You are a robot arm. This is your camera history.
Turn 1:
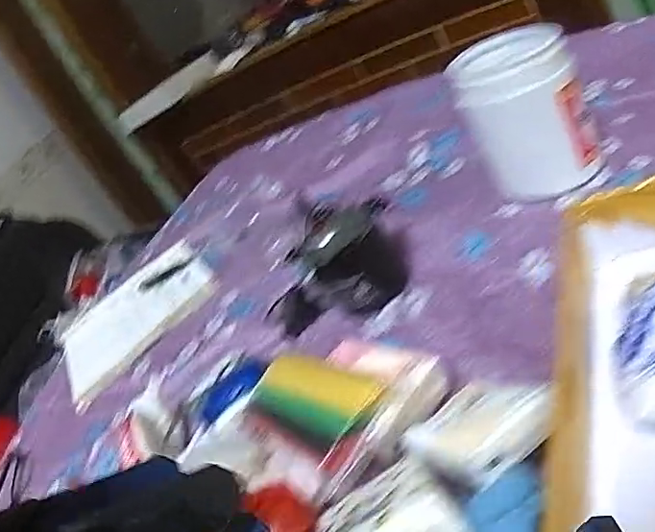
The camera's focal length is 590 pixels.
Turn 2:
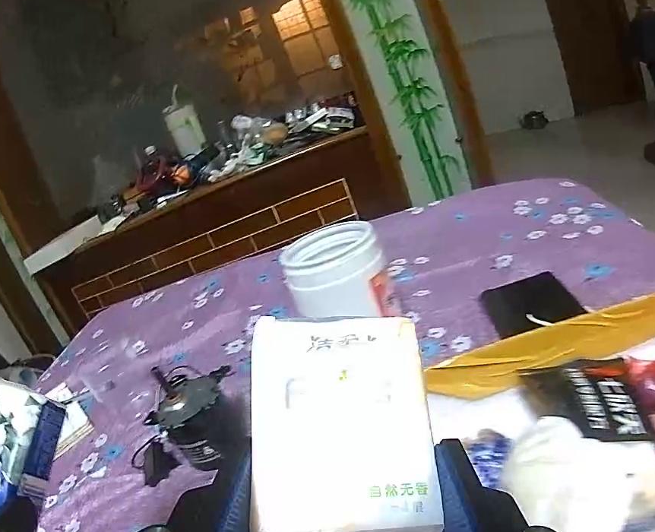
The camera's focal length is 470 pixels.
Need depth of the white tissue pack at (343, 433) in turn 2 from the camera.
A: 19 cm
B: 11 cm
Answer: B
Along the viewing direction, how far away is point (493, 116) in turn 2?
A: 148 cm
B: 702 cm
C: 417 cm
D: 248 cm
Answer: C
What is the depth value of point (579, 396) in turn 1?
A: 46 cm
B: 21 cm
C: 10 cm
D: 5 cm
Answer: B
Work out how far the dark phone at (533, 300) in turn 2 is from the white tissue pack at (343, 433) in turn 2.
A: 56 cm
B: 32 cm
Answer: B
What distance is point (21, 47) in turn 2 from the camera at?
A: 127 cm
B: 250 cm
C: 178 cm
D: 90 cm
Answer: A
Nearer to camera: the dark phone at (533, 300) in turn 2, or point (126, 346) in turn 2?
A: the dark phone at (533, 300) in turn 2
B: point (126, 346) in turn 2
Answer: A
